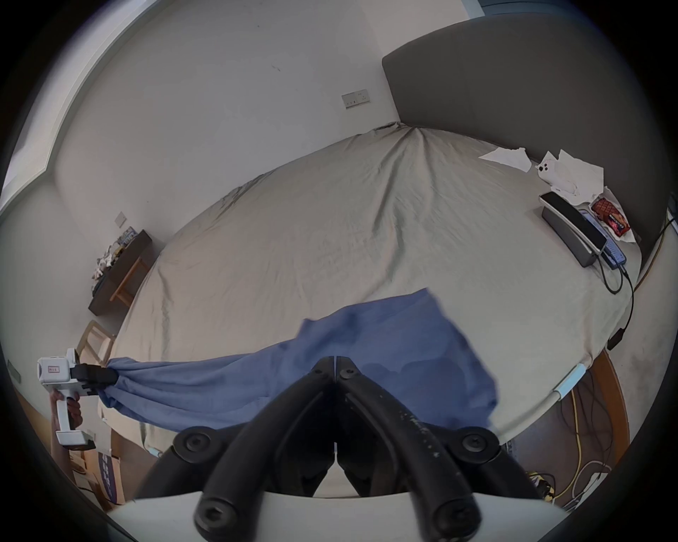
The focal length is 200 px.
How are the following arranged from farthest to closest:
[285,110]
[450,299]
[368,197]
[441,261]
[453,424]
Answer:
[285,110]
[368,197]
[441,261]
[450,299]
[453,424]

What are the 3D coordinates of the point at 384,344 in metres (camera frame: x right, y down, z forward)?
(0.048, 0.079, 0.203)

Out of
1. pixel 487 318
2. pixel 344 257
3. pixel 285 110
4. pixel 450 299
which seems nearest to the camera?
pixel 487 318

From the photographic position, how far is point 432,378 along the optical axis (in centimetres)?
16.3

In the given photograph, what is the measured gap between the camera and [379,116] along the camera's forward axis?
1082 mm

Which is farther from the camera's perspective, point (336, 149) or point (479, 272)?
point (336, 149)

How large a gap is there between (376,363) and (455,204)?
34.3cm

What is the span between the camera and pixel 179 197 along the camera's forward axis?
3.777 feet

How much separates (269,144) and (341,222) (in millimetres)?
1087

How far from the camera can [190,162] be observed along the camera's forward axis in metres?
1.01

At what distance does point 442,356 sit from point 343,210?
393 millimetres

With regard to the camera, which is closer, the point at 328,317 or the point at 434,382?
the point at 434,382

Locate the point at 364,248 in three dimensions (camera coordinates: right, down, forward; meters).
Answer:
(0.044, -0.040, 0.352)

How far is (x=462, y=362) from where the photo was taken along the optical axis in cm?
16.4

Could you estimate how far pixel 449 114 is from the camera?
2.024 ft

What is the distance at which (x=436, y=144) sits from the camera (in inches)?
24.33

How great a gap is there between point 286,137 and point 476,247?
1.30 m

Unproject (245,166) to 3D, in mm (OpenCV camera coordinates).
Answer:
(-639, -718, 1154)

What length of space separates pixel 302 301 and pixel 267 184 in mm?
877

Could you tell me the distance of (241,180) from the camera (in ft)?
3.98

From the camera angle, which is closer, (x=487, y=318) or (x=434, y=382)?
(x=434, y=382)

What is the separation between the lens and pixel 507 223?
0.882 feet

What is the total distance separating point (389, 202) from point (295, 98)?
112.2 cm
